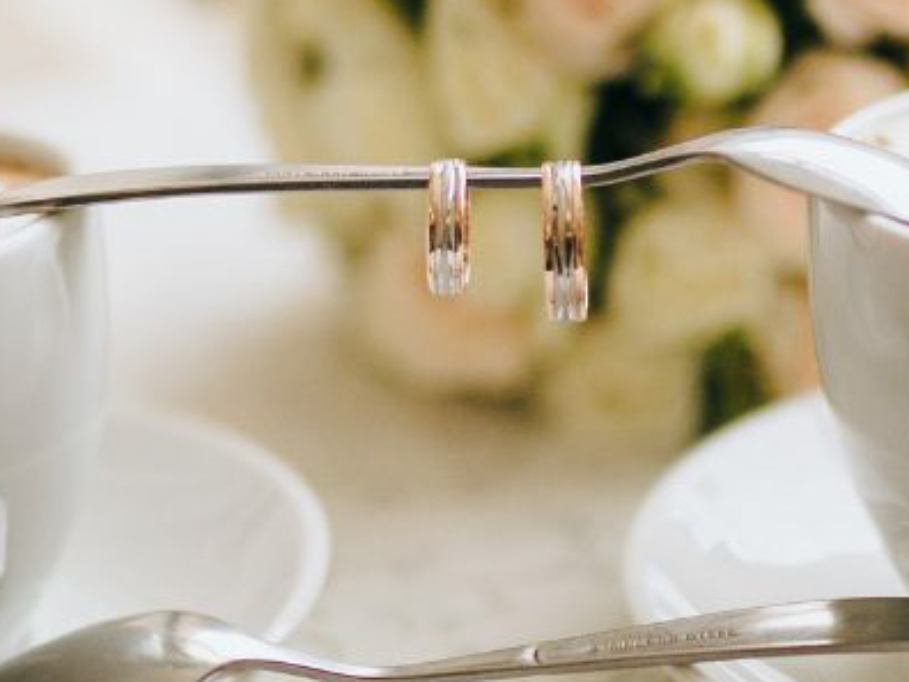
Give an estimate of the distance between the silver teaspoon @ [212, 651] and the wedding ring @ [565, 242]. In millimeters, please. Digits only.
72
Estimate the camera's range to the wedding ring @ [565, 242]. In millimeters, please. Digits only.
371
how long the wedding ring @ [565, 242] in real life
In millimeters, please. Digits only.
21
